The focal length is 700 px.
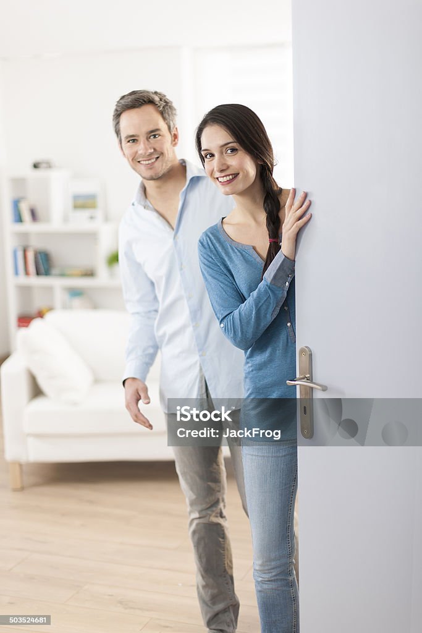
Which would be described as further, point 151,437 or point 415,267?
point 151,437

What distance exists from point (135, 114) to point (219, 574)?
1401mm

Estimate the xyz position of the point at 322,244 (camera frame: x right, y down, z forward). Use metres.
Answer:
(0.25, -0.16, 1.56)

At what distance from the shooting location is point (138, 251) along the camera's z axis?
213 centimetres

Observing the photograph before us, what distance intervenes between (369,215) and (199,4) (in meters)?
3.61

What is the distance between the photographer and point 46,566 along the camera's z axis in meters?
2.77

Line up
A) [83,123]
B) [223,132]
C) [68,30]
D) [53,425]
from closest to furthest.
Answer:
[223,132]
[53,425]
[68,30]
[83,123]

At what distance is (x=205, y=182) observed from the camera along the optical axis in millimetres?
2055

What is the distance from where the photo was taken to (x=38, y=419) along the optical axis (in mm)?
3445

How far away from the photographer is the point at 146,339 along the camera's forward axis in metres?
2.21

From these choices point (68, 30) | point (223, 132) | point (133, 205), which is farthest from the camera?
point (68, 30)

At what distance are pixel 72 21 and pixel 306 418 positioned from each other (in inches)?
167

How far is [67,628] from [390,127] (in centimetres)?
189

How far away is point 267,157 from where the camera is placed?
1738mm

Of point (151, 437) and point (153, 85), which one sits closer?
point (151, 437)

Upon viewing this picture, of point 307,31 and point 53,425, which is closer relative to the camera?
point 307,31

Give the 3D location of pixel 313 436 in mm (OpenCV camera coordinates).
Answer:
(240, 280, 1646)

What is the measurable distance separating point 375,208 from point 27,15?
4028mm

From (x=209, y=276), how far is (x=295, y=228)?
275mm

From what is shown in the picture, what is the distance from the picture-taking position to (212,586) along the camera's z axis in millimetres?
2168

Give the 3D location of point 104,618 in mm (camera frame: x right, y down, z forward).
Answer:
(-364, 1029, 2395)

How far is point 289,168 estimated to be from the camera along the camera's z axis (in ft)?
19.4

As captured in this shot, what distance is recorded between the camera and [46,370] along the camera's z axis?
346 cm
